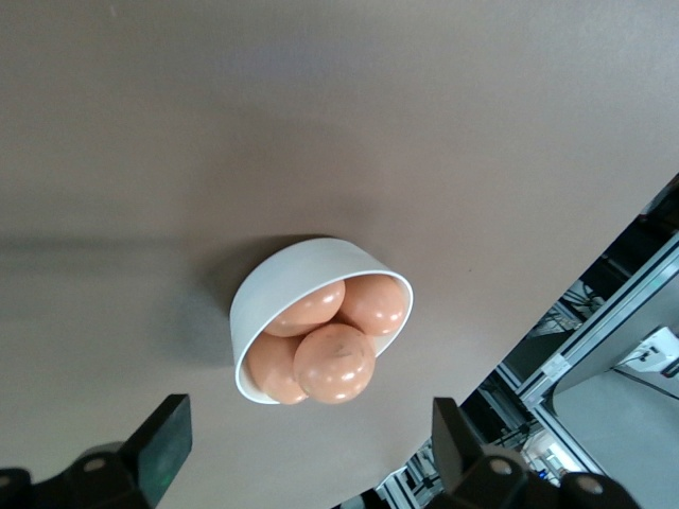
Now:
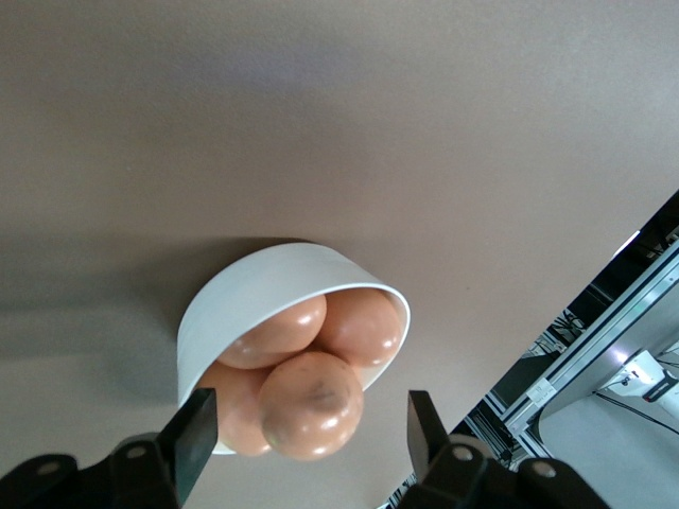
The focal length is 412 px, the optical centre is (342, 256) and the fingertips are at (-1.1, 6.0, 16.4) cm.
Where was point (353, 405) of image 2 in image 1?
[366, 364]
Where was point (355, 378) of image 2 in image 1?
[368, 343]
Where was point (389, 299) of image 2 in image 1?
[396, 283]
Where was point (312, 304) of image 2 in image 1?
[334, 287]
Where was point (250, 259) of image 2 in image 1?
[285, 252]
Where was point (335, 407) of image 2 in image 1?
[352, 364]
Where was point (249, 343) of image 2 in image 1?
[286, 317]
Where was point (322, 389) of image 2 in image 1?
[342, 350]
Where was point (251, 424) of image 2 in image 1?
[290, 378]
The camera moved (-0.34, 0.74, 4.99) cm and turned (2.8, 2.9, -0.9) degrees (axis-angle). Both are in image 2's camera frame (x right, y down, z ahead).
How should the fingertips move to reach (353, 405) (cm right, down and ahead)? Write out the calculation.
Same point in image 1: (366, 364)
Lens distortion: small
With the camera's turn undone = (366, 364) rotated by (-2.8, -2.9, 0.9) degrees = (343, 386)
Shift in y = 386 − 405 = -19 px
Pixels from centre = 386 − 256 = 130 px
Depth = (focal length × move down − pixels from centre × move ahead) / shift = (412 × 0.74 − 130 × 4.99) / (-19) = (304.88 − 648.7) / (-19) = -343.82 / (-19) = 18.1 cm
Right of the camera = (x − centre x) × depth / focal length = (353 − 342) × 18.1 / 412 = 0.5 cm
Down from the camera = (y − centre y) × depth / focal length = (405 − 256) × 18.1 / 412 = 6.5 cm
From the fingertips = (right, down, depth) − fingertips = (0.5, 6.5, 18.1) − (-1.1, 6.0, 16.4) = (1.6, 0.5, 1.7) cm
Would the fingertips close on that exact spot? no
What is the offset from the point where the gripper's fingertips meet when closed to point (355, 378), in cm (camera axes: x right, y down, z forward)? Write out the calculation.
Same point in image 1: (368, 343)
Lens distortion: small, but the shift is too small to rely on once the turn is undone
Depth by eye ≈ 18.9 cm
Right of the camera = (x − centre x) × depth / focal length = (355 − 342) × 18.9 / 412 = 0.6 cm
Down from the camera = (y − centre y) × depth / focal length = (378 − 256) × 18.9 / 412 = 5.6 cm
From the fingertips = (right, down, depth) − fingertips = (0.6, 5.6, 18.9) − (-1.1, 6.0, 16.4) = (1.7, -0.4, 2.5) cm
Would the fingertips close on that exact spot? no
